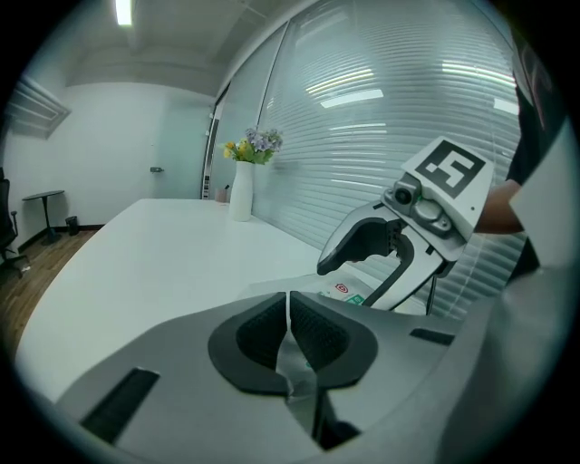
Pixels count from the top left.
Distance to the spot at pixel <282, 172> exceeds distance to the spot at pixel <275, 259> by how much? 26.3 centimetres
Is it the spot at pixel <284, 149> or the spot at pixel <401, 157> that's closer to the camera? the spot at pixel <401, 157>
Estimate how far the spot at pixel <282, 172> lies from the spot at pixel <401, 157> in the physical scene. 44.1 centimetres
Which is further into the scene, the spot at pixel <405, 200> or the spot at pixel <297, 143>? the spot at pixel <297, 143>
